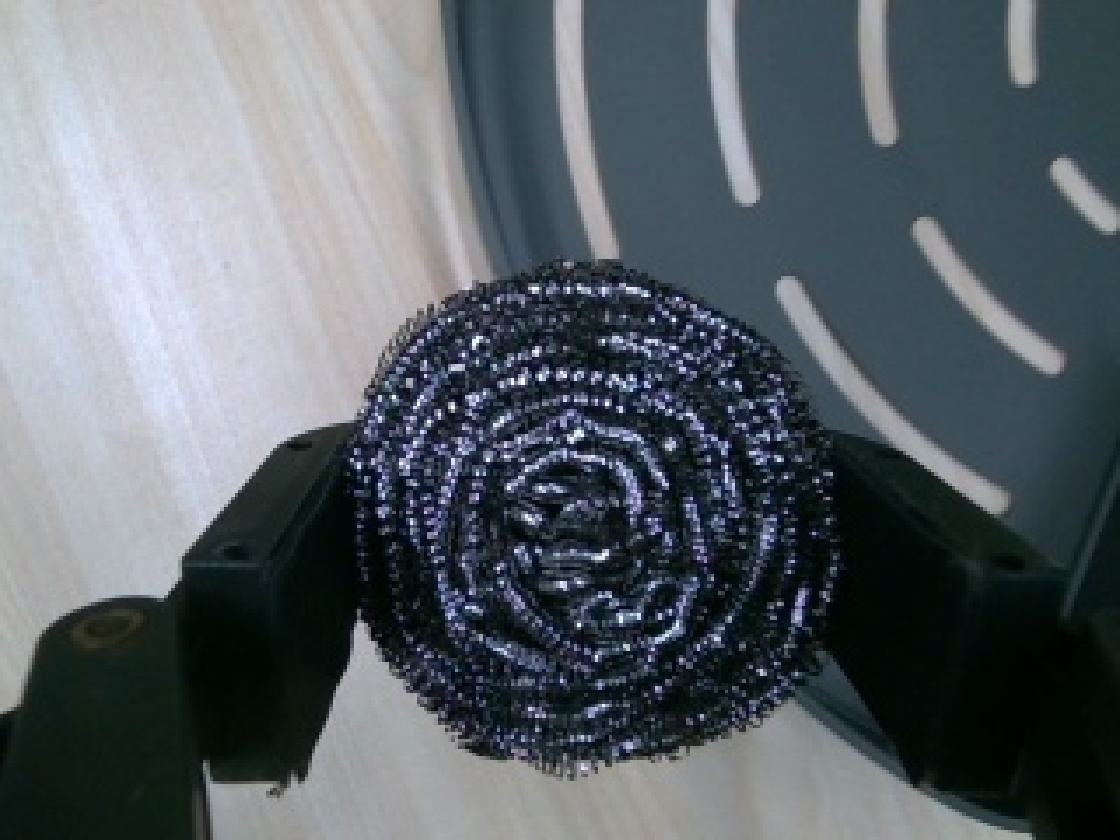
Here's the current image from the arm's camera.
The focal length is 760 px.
(1) Ignore everything else; how wide is the round steel-wool scourer at (593, 477) (centimetres)? Reply in plain English.
Solution: From the image, the width of the round steel-wool scourer at (593, 477) is estimated at 5.3 cm.
